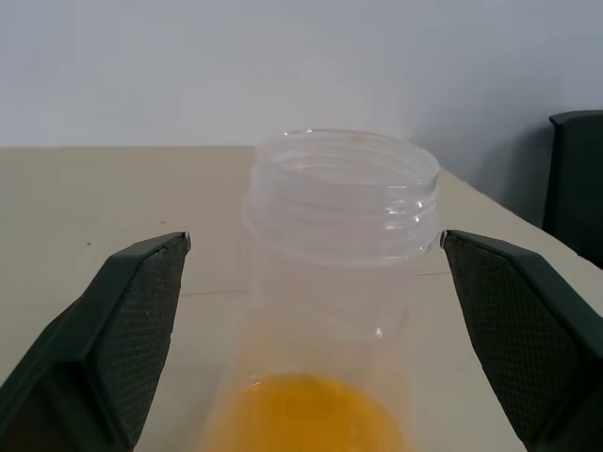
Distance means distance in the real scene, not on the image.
Let me check the distance from the point at [485, 262] to the point at [114, 401]. Round it.
Answer: 8cm
what's the real distance the point at [530, 435] to the point at [448, 250]
Round it.
Answer: 5cm
Which of these is closer to the viewer: the point at [530, 435] or the point at [448, 250]?
Answer: the point at [530, 435]
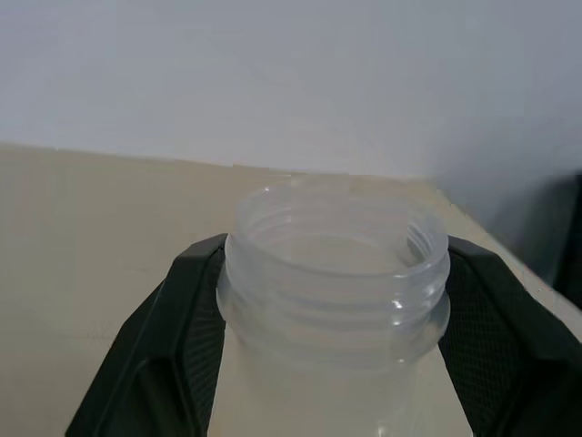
Let me check the distance from the point at [198, 326] to the point at [521, 141]. Round it.
Answer: 89cm
what's the real distance the point at [206, 381] to the point at [422, 291]
Round it.
Answer: 5cm
Which of these is closer to the viewer: the point at [521, 141] or the point at [290, 291]?
Answer: the point at [290, 291]
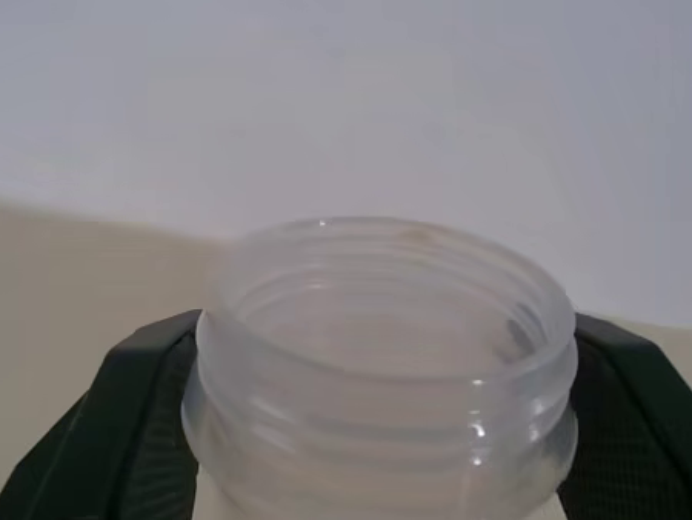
Let me check the distance from the point at [566, 482] to the point at [20, 480]. Round it.
Answer: 6cm
what's the real distance the point at [651, 477] to the point at [156, 405]
Round it.
Answer: 5cm
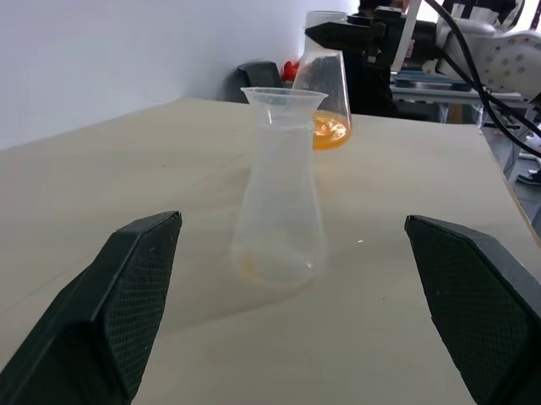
Let me check the distance from the point at [517, 222] to the point at [476, 249]. Round it.
Answer: 39cm
what's the real distance the point at [122, 297] to the point at [442, 242]
Round it.
Answer: 7cm
